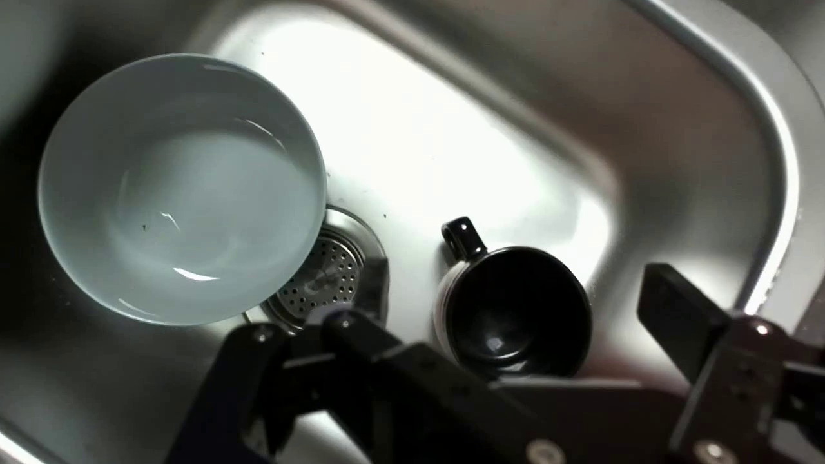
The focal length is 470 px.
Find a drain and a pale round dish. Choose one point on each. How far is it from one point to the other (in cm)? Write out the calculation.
Drain: at (322, 285), depth ≈ 38.0 cm
Pale round dish: at (182, 182), depth ≈ 36.8 cm
Difference in the image plane ≈ 13.4 cm
Depth difference = 38.0 - 36.8 = 1.2 cm
Straight-line distance = √(difference in the image plane² + depth difference²) = √(13.4² + 1.2²) = 13.5 cm
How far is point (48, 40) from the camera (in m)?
0.294
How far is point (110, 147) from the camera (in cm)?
33.4
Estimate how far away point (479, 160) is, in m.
0.395
